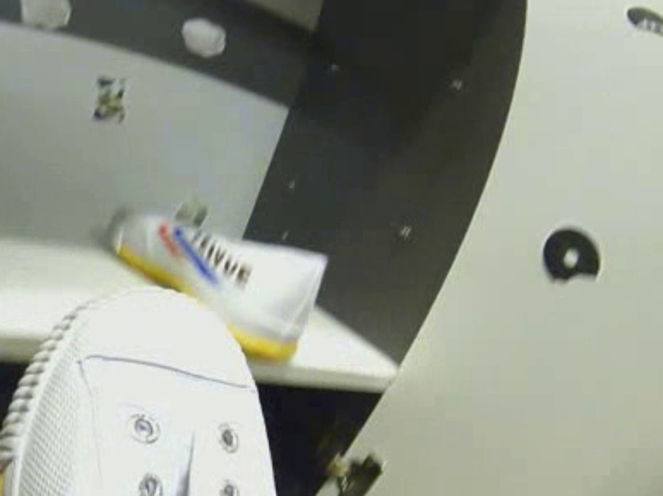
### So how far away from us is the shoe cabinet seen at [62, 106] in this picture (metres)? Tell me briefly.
Roughly 0.453 meters.

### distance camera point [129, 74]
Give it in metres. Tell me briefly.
Maybe 0.486 meters.

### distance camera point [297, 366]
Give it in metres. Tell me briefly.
About 0.377 meters.

